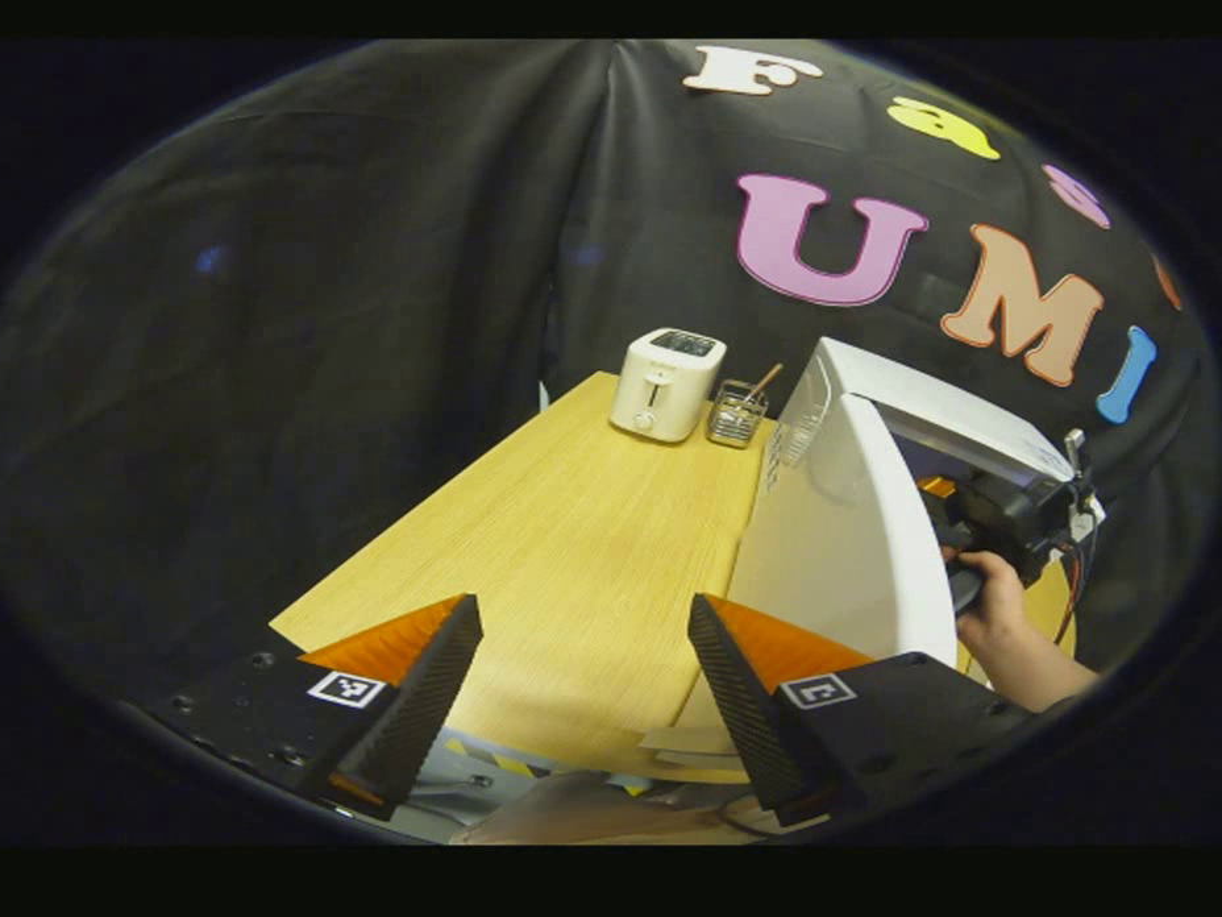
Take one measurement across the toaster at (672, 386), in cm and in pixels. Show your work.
Real size ≈ 12.9 cm
Edge pixels: (621, 369), (707, 398)
Size in the image = √((707 - 621)² + (398 - 369)²) = 91 px
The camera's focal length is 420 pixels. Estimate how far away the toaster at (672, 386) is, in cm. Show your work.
Distance = focal length · real size / size in the image = 420 · 12.9 / 91 = 59.5 cm
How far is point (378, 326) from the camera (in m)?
0.454
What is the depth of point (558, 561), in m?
0.389
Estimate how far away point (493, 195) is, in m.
0.487
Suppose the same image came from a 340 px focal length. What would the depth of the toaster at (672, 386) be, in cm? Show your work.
Distance = focal length · real size / size in the image = 340 · 12.9 / 91 = 48.2 cm
